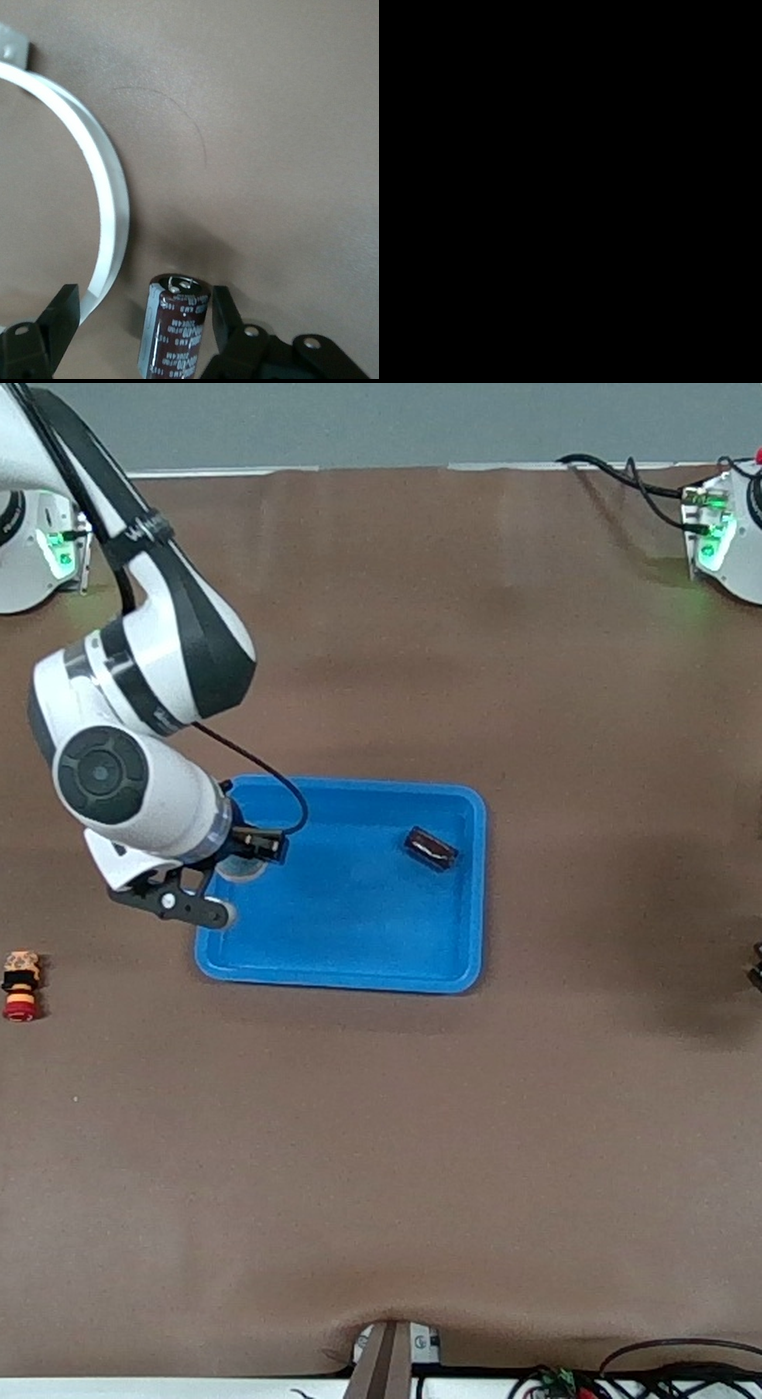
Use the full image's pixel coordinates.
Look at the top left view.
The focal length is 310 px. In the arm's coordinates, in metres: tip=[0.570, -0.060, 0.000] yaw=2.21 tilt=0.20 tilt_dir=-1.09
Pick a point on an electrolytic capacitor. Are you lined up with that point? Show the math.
Electrolytic capacitor: at (174, 327)
Going straight down, the gripper lands at: (147, 303)
Gap right in the picture ≈ 0.020 m
Gap up in the picture ≈ 0.002 m
Picture right, in the arm's axes = (cos(yaw), sin(yaw)) = (cos(2.21), sin(2.21)) = (-0.597, 0.803)
Picture up, in the arm's axes = (-sin(yaw), cos(yaw)) = (-0.803, -0.597)
Move = gap right × picture right + gap up × picture up = 0.020 × (-0.597, 0.803) + 0.002 × (-0.803, -0.597) = (-0.014, 0.015) m
Target = tip + move = (0.570, -0.060) + (-0.014, 0.015) = (0.556, -0.045) m
Distance to move = √((-0.014)² + 0.015²) = 0.021 m
Lined up (within 0.02 m)? 0.021 ≥ 0.02, so no
